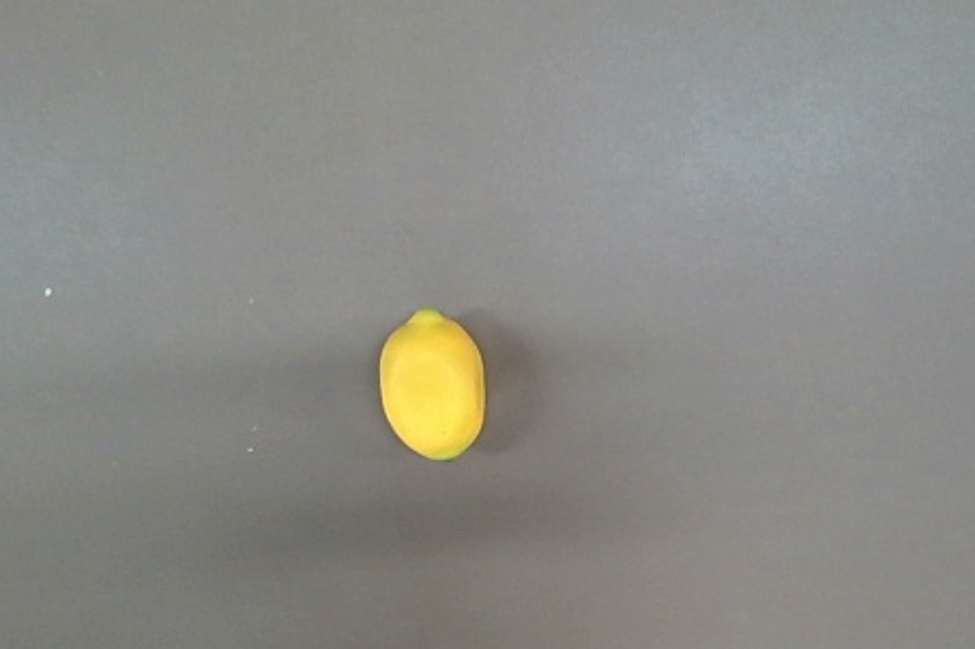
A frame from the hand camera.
[request] Width across the lemon, please.
[reply] 6.2 centimeters
[request] how big is the lemon lengthwise
[reply] 9.1 centimeters
